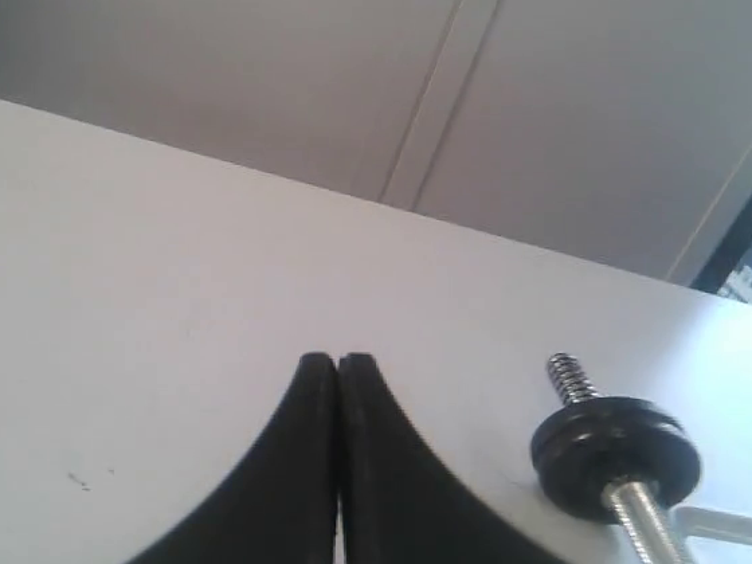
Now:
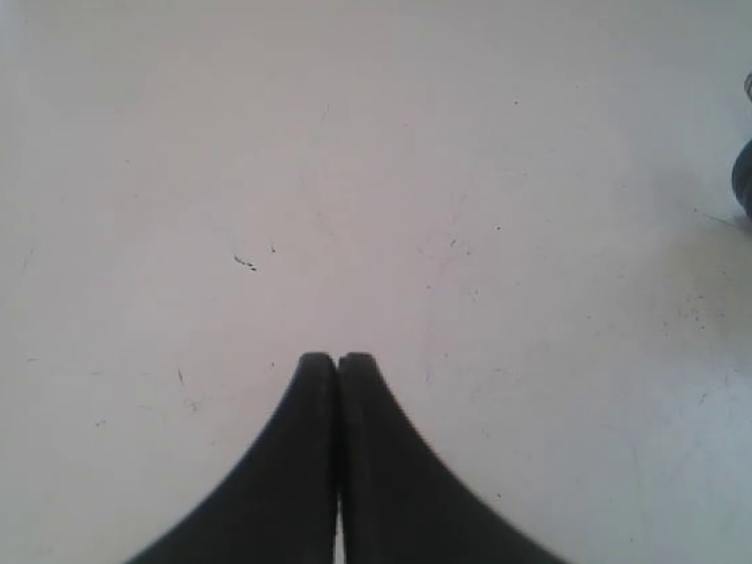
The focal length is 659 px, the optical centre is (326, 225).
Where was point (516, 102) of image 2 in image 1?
[366, 344]
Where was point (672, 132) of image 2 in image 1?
[490, 393]
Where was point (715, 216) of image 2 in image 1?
[514, 481]
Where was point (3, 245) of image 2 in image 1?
out of view
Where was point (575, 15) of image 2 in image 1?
[426, 268]
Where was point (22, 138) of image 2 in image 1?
out of view
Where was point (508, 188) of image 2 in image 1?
hidden
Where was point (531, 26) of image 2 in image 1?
[388, 272]
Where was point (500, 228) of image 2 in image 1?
hidden
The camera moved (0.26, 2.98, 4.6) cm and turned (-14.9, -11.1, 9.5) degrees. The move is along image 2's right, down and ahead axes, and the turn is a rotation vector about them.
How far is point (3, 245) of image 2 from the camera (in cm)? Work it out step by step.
In image 1: out of view, so can't triangulate
Depth by eye ≈ 31.9 cm
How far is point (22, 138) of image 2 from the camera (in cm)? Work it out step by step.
In image 1: out of view, so can't triangulate
Depth by eye ≈ 38.9 cm
